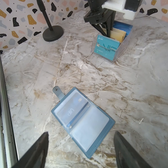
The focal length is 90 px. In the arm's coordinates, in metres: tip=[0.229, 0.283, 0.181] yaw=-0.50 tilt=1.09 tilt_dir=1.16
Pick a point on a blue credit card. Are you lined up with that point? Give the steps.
Blue credit card: pixel (72, 110)
Spot straight below the gripper: (91, 146)
Error right in the picture ≈ -0.049 m
Error up in the picture ≈ 0.081 m
Picture right, in the arm's axes = (cos(yaw), sin(yaw)) = (cos(-0.50), sin(-0.50)) = (0.878, -0.479)
Picture up, in the arm's axes = (-sin(yaw), cos(yaw)) = (0.479, 0.878)
Move = error right × picture right + error up × picture up = -0.049 × (0.878, -0.479) + 0.081 × (0.479, 0.878) = (-0.004, 0.095) m
New position = tip + move = (0.229, 0.283) + (-0.004, 0.095) = (0.225, 0.378) m
Distance to move = √((-0.004)² + 0.095²) = 0.095 m
Lined up (within 0.02 m)? 0.095 ≥ 0.02, so no
